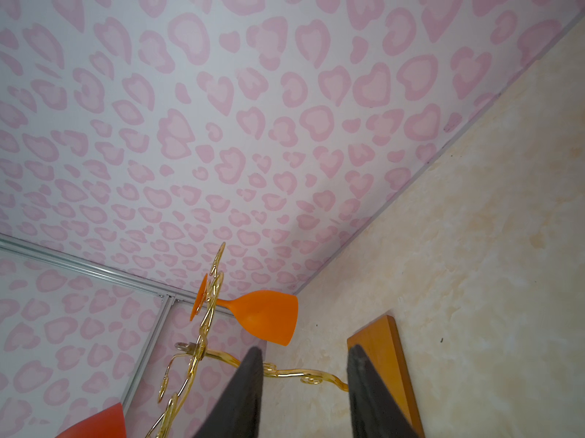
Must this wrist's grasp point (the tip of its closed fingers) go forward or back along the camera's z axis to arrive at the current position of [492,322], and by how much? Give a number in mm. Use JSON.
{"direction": "forward", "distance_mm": 213}

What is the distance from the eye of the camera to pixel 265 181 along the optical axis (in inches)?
24.32

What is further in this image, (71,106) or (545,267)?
(71,106)

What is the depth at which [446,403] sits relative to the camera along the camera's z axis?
0.322 metres

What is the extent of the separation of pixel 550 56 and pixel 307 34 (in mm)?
377

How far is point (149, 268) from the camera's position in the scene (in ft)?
2.906

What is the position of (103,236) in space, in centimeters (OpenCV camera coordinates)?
(-59.4, 5.1, 79.6)

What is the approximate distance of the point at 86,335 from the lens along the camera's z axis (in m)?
0.780

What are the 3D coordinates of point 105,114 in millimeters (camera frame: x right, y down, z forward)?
(-401, -211, 544)

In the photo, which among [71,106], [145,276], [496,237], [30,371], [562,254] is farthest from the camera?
[145,276]

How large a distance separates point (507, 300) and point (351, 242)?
40.2cm

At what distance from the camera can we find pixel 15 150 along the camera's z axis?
24.29 inches

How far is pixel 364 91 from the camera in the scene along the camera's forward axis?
462 mm

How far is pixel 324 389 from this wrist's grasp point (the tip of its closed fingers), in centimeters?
56.1

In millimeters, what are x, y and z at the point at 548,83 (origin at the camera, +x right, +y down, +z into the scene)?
(382, -189, 352)

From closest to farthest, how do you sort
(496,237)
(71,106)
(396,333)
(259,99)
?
(496,237)
(396,333)
(259,99)
(71,106)

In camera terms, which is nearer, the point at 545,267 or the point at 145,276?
the point at 545,267

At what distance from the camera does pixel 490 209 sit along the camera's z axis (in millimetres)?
361

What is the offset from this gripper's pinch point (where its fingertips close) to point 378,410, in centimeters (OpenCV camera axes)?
(2.0, -0.4, -3.1)

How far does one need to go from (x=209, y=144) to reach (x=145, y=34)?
203 mm

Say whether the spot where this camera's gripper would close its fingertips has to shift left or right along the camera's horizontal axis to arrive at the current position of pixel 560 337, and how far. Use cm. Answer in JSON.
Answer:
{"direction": "right", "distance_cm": 28.1}

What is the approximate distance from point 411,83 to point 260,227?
1.614 feet

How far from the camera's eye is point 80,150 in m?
0.608

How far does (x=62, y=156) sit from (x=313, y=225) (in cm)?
64.3

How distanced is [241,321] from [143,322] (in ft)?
2.108

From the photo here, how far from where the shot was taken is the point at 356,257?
2.054 feet
